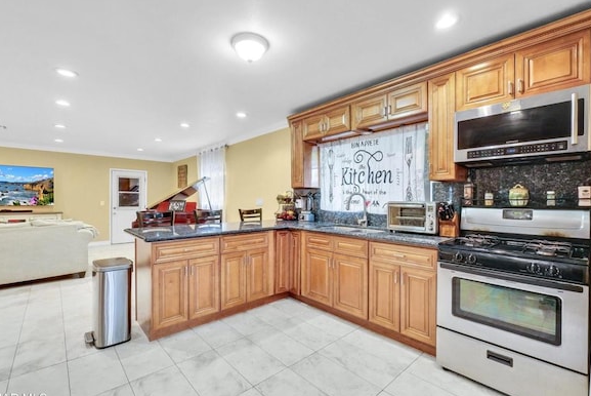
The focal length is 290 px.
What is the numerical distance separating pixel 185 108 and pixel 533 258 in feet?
13.3

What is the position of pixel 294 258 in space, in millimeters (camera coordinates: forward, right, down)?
(3461, -9, 714)

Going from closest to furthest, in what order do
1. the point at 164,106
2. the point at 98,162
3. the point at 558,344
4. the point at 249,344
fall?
1. the point at 558,344
2. the point at 249,344
3. the point at 164,106
4. the point at 98,162

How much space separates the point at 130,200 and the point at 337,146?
676 centimetres

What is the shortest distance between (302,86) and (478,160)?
75.6 inches

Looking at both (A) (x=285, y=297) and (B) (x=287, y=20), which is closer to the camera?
(B) (x=287, y=20)

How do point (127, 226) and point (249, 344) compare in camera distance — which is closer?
point (249, 344)

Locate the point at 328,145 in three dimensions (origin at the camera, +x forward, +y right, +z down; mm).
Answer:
(3852, 439, -700)

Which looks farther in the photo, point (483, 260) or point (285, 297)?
point (285, 297)

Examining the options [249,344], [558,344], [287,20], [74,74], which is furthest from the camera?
[74,74]

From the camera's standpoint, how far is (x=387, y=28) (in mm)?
2106

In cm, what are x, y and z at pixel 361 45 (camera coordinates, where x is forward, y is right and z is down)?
(236, 54, -124)

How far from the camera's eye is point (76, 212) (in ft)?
23.7

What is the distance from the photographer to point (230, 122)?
4.75 m

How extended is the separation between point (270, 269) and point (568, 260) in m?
2.56

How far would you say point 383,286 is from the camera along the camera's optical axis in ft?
8.36

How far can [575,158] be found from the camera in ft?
6.54

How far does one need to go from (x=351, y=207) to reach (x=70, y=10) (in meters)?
3.04

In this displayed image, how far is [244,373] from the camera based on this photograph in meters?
2.04

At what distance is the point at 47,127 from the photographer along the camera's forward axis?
5.11m

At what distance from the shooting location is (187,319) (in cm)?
271

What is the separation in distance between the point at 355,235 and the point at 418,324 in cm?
90

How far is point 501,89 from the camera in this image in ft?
7.08
